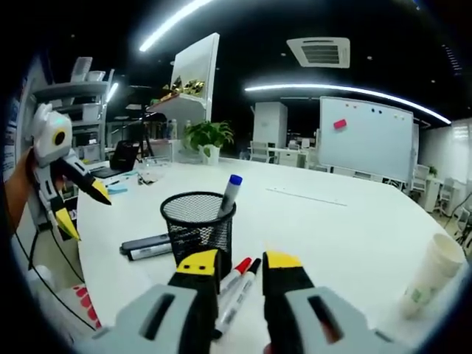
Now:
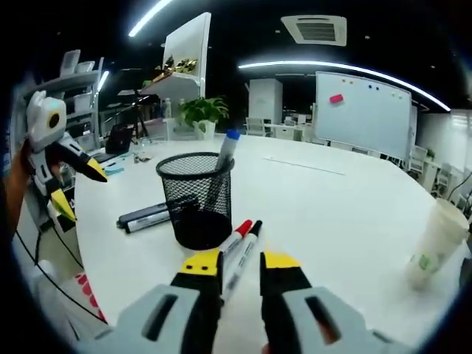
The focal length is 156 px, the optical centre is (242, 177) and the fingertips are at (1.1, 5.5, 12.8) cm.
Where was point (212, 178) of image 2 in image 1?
[214, 226]
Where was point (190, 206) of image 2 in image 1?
[192, 240]
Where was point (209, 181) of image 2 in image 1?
[212, 228]
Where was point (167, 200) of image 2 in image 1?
[170, 231]
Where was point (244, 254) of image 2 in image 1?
[242, 292]
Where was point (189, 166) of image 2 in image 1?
[192, 206]
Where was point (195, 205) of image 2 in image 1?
[196, 239]
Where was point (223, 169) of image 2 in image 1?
[225, 217]
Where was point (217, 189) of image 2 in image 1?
[218, 229]
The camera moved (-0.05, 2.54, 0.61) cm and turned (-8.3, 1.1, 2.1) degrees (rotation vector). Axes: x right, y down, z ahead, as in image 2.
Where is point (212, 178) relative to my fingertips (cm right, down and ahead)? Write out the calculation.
Same point in image 1: (214, 226)
Lens distortion: too large to triangulate
Depth ≈ 14.1 cm
Right of the camera = (x − centre x) × depth ÷ focal length = (212 − 242) × 14.1 ÷ 156 = -2.7 cm
Down from the camera = (y − centre y) × depth ÷ focal length = (178 − 177) × 14.1 ÷ 156 = 0.1 cm
Offset = (right, down, depth) − fingertips = (-2.7, 0.1, 14.1) − (1.1, 5.5, 12.8) = (-3.8, -5.4, 1.3) cm
Between the fingers? no
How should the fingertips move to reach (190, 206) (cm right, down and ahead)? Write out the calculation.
Same point in image 1: (192, 240)
Lens distortion: too large to triangulate
Depth ≈ 14.4 cm
Right of the camera ≈ -5.1 cm
Down from the camera ≈ 2.9 cm
Offset = (right, down, depth) − fingertips = (-5.1, 2.9, 14.4) − (1.1, 5.5, 12.8) = (-6.2, -2.6, 1.6) cm
Between the fingers? no
